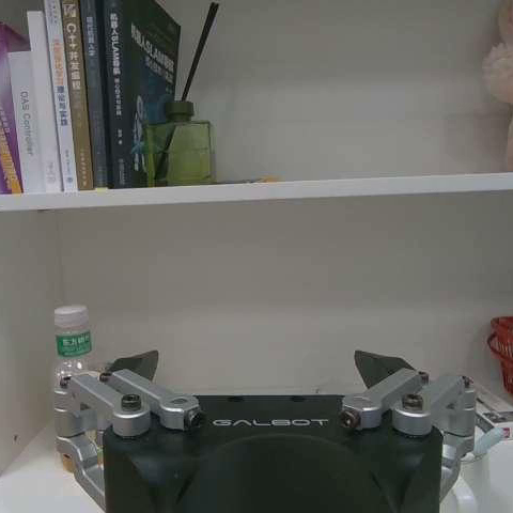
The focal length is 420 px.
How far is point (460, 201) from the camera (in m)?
0.689
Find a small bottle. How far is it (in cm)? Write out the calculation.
Position in the image: (177, 144)
Opposite edges: (144, 146), (210, 141)
Apparent span = √((210 − 144)² + (146 − 141)²) = 66 px
Real span ≈ 9.0 cm
Distance from the camera = focal length × real span / apparent span = 420 × 9.0 / 66 = 57.3 cm
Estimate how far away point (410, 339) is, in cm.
72.5
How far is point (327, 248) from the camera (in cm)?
70.6
